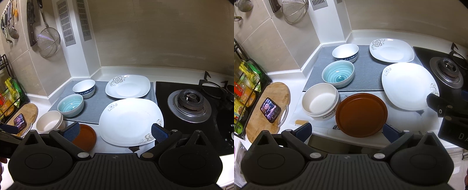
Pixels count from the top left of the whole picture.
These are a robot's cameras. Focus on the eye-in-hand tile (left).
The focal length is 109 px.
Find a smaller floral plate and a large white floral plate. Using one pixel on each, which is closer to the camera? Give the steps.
Smaller floral plate: pixel (128, 86), depth: about 54.9 cm
Large white floral plate: pixel (130, 121), depth: about 35.6 cm
Compare the depths: 35.6 < 54.9
Closer: large white floral plate
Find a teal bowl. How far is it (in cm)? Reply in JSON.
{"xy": [70, 105], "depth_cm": 46.6}
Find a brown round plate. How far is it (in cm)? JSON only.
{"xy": [86, 137], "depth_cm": 32.6}
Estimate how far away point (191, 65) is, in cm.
52.6
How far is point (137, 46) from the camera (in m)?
0.572
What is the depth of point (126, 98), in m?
0.454
